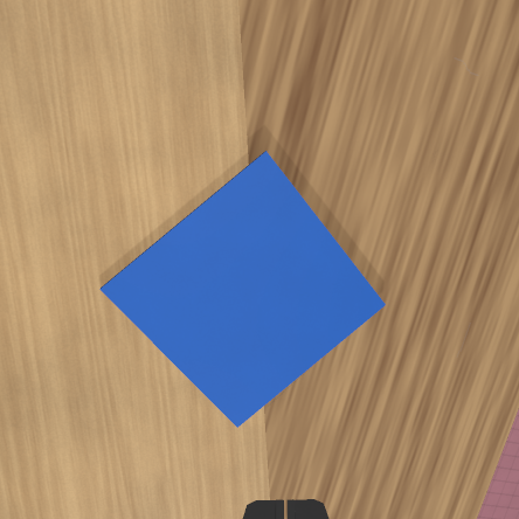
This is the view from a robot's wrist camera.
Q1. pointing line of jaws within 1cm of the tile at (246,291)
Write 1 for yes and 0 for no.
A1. 0

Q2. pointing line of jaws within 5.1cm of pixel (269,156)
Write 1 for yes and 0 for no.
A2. 0

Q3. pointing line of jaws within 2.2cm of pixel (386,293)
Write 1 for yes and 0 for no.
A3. 0

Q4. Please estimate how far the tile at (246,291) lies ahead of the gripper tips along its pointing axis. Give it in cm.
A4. approx. 8.1cm

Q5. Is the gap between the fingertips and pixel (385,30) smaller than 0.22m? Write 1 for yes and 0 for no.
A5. 1

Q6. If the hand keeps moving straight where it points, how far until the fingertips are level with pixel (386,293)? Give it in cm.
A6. approx. 9.5cm

